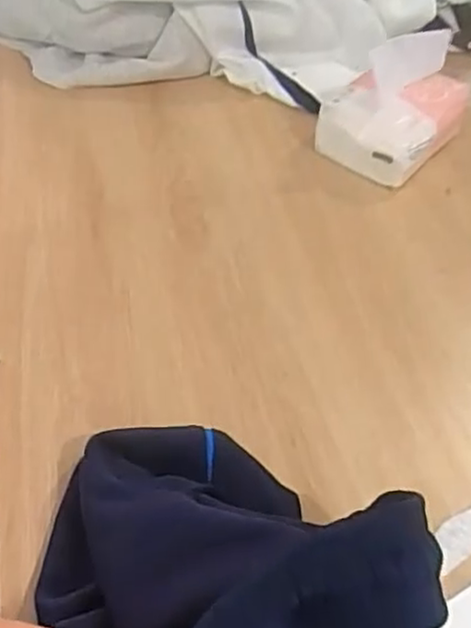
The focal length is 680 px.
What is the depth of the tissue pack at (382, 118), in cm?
59.3
